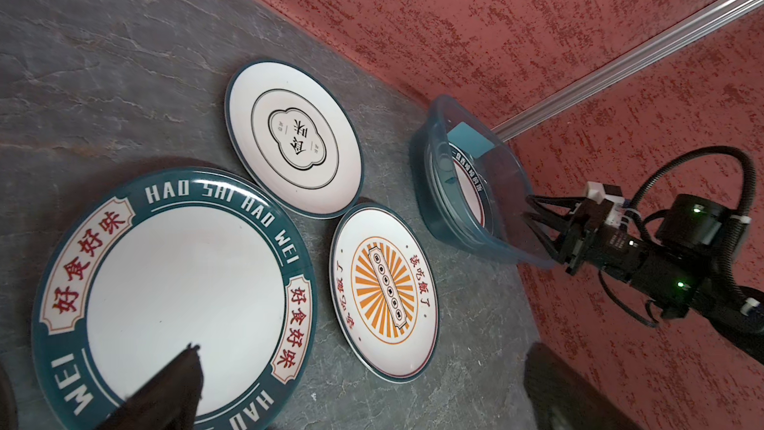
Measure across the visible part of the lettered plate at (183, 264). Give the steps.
Physical size ≈ 17.5 cm
Edge pixels: (44, 276), (308, 348)
Size in pixels = √((308 - 44)² + (348 - 276)²) = 274 px
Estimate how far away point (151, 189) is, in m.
0.23
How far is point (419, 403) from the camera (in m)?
0.36
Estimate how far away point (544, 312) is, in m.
0.73
